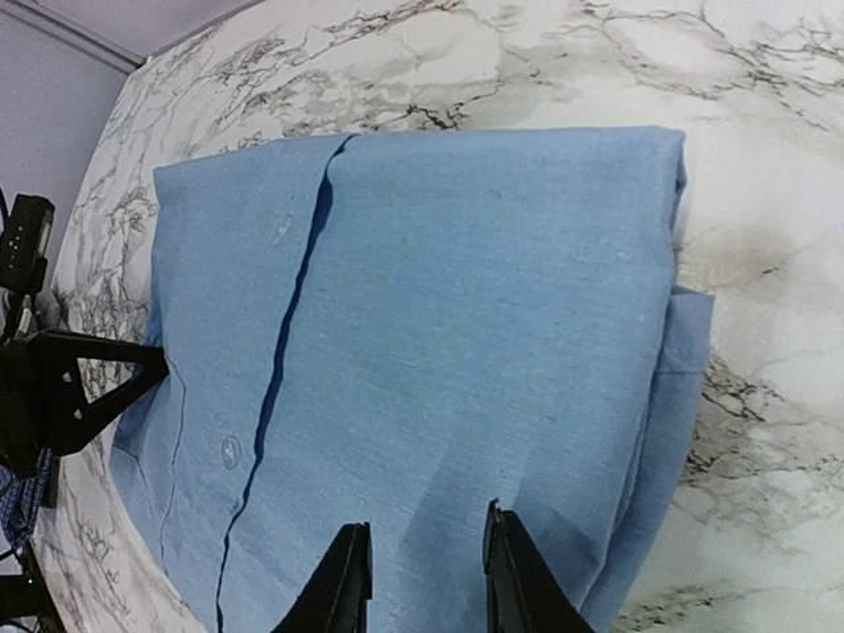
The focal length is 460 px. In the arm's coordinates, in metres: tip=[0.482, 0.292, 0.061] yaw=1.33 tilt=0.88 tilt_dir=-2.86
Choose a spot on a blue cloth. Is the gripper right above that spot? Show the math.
Blue cloth: pixel (414, 329)
Spot straight below the gripper: (488, 514)
Gap right in the image ≈ -0.027 m
Gap up in the image ≈ 0.063 m
Image right, in the arm's axes = (cos(yaw), sin(yaw)) = (cos(1.33), sin(1.33)) = (0.238, 0.971)
Image up, in the arm's axes = (-sin(yaw), cos(yaw)) = (-0.971, 0.238)
Move = gap right × image right + gap up × image up = -0.027 × (0.238, 0.971) + 0.063 × (-0.971, 0.238) = (-0.068, -0.011) m
Goal = tip + move = (0.482, 0.292) + (-0.068, -0.011) = (0.414, 0.281) m
Length of the move = √((-0.068)² + (-0.011)²) = 0.069 m
Lined up (within 0.02 m)? 0.069 ≥ 0.02, so no
